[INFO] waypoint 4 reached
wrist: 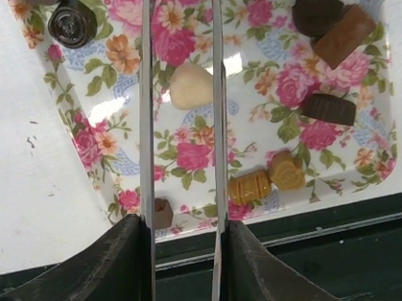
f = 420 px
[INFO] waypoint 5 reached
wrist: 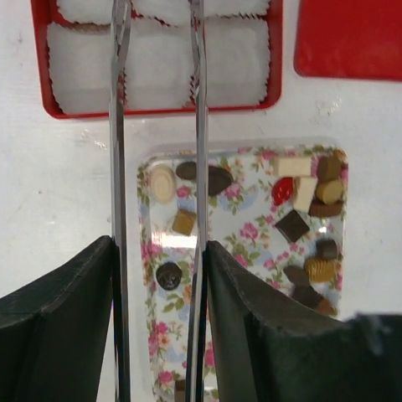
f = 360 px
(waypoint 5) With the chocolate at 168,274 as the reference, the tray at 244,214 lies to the right in the picture.
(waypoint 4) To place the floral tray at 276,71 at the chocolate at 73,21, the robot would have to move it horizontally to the left in the image.
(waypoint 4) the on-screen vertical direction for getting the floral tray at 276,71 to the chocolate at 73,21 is up
